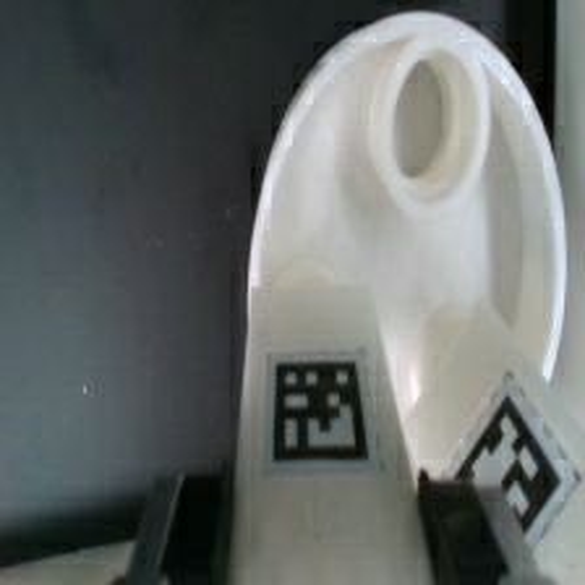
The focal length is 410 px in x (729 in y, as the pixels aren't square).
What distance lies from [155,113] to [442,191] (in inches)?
4.21

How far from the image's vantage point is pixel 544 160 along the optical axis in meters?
0.15

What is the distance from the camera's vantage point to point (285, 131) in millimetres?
149

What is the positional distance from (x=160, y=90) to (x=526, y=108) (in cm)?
13.1

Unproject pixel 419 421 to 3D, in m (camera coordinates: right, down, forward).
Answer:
(0.044, 0.027, 0.150)

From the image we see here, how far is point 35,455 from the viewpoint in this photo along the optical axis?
0.18m

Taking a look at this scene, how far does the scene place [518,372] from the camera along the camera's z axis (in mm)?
125

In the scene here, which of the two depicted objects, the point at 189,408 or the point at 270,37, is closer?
the point at 270,37

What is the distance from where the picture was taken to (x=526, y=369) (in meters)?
0.12

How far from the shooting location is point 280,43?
0.15 metres

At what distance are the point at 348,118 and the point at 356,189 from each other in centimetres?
1.5

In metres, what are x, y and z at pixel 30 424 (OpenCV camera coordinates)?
(-0.112, 0.032, 0.174)

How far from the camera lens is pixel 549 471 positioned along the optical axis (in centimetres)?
10.9

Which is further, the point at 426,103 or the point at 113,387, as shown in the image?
the point at 113,387

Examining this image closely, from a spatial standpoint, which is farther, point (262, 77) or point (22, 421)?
point (22, 421)

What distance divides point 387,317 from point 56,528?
15.3 cm

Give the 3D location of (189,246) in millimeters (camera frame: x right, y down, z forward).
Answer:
(-42, -9, 162)

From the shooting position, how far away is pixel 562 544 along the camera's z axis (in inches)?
4.00

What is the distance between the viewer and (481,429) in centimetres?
12.9

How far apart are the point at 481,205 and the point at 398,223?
0.03 meters

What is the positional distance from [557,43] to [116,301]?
175mm
